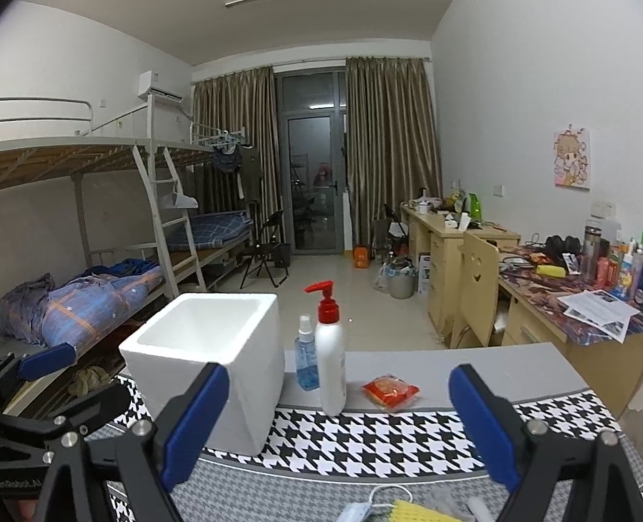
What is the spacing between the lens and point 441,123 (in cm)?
323.3

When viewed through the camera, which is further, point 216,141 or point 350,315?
point 216,141

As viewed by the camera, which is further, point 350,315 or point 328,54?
point 328,54

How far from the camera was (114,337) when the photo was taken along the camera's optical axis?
1583mm

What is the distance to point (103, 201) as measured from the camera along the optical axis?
224.3 cm

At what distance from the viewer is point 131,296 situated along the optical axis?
1497 mm

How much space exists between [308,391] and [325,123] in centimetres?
389.3

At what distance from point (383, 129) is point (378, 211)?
1.096 metres

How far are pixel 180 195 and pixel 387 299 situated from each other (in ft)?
6.397

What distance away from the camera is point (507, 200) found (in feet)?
5.904

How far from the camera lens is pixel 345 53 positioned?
3.239m

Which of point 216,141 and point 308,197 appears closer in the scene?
point 216,141

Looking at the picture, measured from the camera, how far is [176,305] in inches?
16.50

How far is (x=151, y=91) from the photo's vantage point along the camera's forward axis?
259.7 cm

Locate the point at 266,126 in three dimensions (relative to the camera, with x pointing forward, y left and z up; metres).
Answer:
(3.613, 0.748, 1.814)

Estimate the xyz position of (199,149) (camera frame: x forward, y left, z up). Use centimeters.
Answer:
(248.0, 115.7, 106.7)

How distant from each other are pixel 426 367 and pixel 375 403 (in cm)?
13.1

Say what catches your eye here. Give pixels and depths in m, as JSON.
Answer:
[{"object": "balcony door", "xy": [314, 178], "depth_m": 3.938}]
